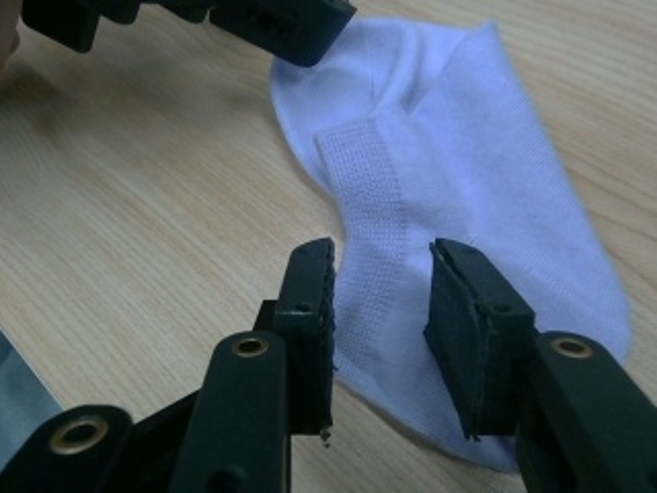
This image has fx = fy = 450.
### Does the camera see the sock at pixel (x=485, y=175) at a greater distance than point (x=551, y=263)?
yes

